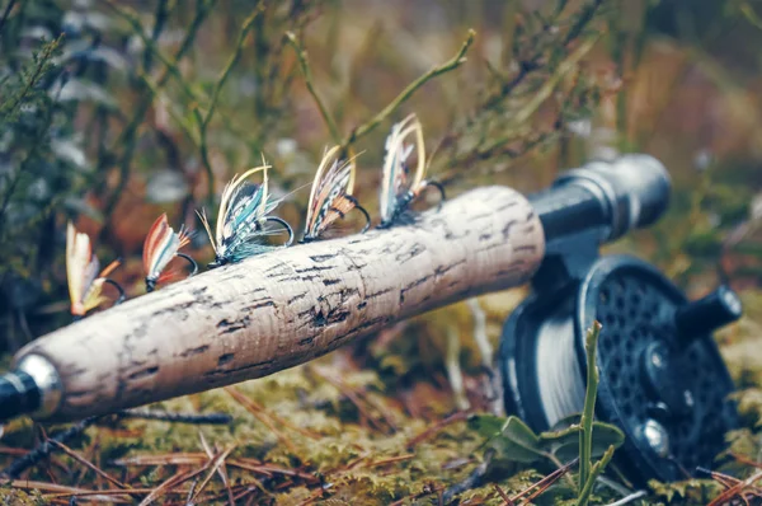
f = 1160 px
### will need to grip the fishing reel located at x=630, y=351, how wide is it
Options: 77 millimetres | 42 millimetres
77 millimetres

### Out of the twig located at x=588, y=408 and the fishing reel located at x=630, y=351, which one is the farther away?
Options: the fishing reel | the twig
the fishing reel

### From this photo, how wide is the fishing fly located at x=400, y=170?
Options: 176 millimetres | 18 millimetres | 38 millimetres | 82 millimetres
18 millimetres

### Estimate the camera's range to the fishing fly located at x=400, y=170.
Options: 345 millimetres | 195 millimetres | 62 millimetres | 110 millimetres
345 millimetres

